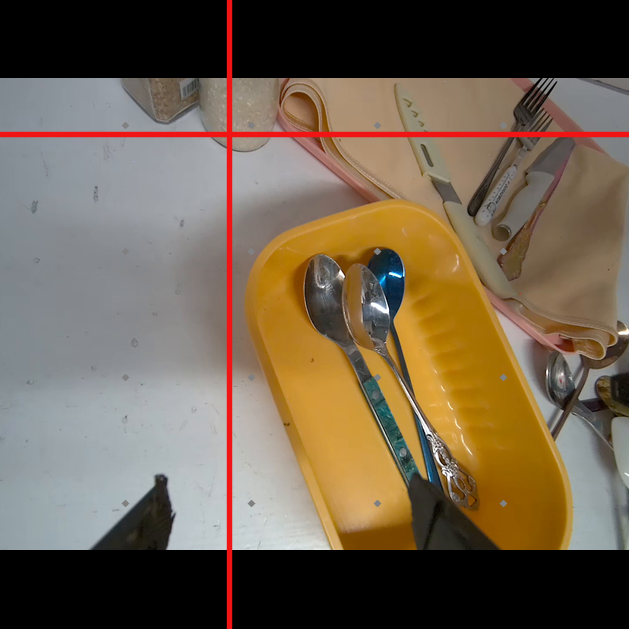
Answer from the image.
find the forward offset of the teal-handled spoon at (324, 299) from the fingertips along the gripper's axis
13.6 centimeters
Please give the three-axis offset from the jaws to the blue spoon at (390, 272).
7.8 centimeters to the right, 2.3 centimeters up and 15.5 centimeters forward
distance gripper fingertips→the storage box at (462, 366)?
19.9 centimeters
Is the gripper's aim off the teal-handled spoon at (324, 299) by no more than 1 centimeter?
no
